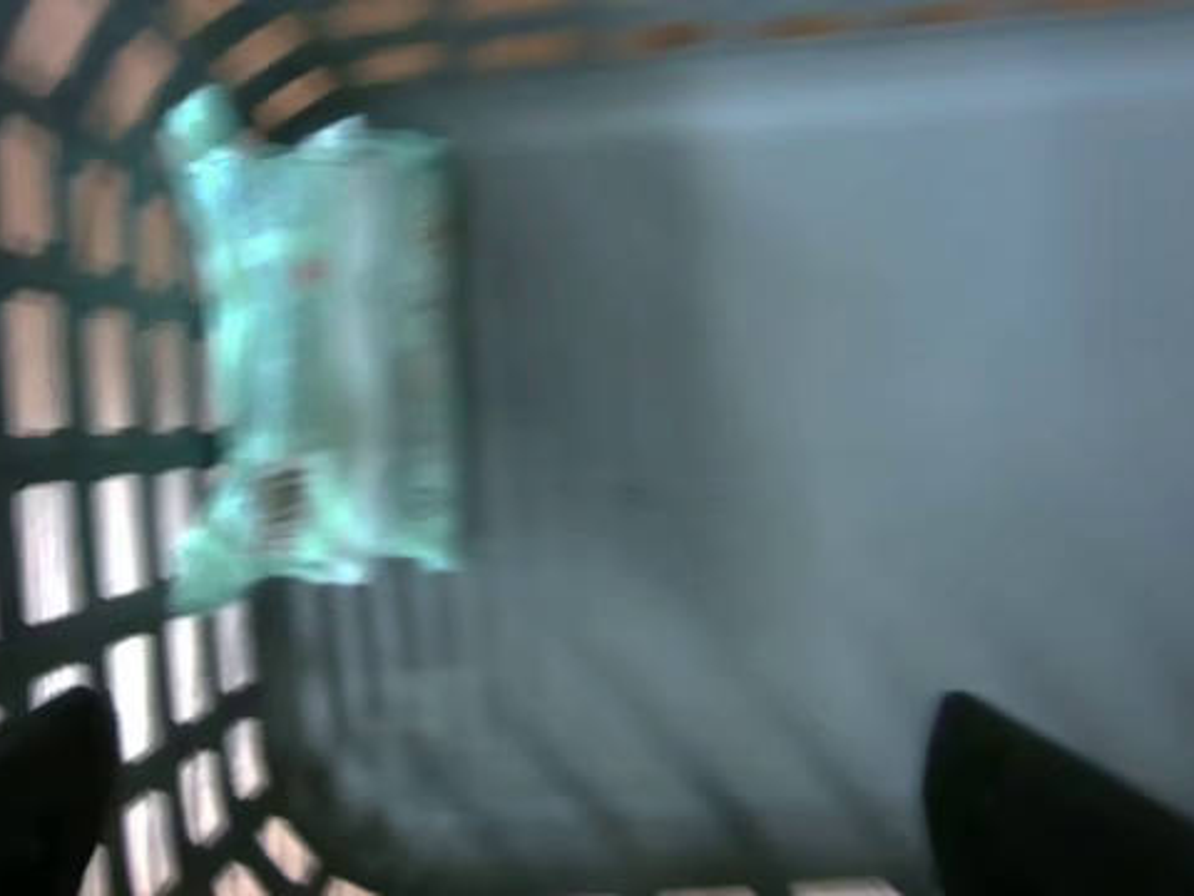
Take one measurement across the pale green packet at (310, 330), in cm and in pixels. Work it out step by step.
Physical span ≈ 11.2 cm
Edges: (308, 144), (315, 582)
Apparent span = sqrt((315 - 308)^2 + (582 - 144)^2) = 438 px
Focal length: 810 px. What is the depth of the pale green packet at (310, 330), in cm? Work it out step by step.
Depth = focal length * physical span / apparent span = 810 * 11.2 / 438 = 20.7 cm
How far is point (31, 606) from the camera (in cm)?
14.6
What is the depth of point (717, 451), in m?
0.237
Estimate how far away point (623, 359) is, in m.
0.237
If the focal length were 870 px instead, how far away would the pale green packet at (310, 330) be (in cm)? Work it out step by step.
Depth = focal length * physical span / apparent span = 870 * 11.2 / 438 = 22.2 cm
